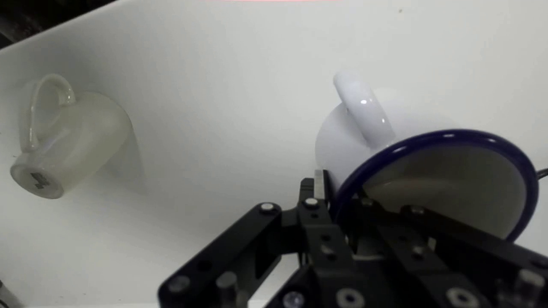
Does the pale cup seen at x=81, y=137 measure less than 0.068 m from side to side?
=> No
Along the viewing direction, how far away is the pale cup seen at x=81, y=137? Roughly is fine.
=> Roughly 0.30 m
